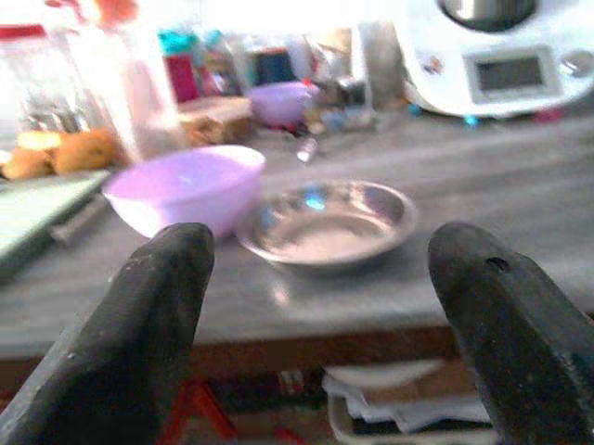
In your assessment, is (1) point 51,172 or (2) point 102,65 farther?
(1) point 51,172

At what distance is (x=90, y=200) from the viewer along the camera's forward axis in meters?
0.485

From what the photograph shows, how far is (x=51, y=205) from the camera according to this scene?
18.57 inches

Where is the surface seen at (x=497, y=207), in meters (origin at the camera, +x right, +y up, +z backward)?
(0.176, 0.016, -0.345)

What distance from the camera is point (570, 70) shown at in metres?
0.550

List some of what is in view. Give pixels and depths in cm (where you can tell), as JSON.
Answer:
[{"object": "smooth lilac plastic bowl", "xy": [187, 186]}, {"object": "shiny steel dish", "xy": [327, 220], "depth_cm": 34.4}]

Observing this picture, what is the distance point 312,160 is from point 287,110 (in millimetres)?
183

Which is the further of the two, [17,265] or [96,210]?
[96,210]

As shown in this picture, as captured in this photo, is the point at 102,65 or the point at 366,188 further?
the point at 102,65

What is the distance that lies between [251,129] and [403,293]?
1.628ft

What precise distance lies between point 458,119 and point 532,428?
2.068 ft

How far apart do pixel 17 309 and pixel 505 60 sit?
0.673m

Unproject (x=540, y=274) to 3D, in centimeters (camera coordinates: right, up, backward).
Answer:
(4.5, -0.9, -7.2)

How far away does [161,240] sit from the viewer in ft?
0.270

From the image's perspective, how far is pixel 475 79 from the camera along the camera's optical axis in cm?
57.1

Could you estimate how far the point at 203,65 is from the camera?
0.784 meters

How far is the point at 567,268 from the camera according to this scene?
0.843ft

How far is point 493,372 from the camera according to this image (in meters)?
0.073
